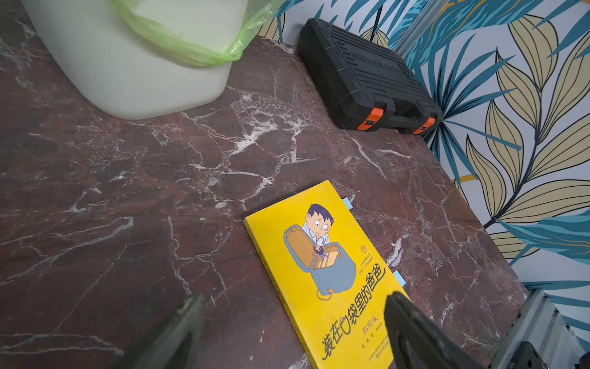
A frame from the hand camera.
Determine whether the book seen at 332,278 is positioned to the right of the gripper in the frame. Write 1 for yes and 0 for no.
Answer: 1
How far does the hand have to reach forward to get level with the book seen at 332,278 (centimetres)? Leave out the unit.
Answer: 11.4
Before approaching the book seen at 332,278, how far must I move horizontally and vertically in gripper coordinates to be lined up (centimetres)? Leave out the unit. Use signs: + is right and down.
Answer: 4.7, 12.2
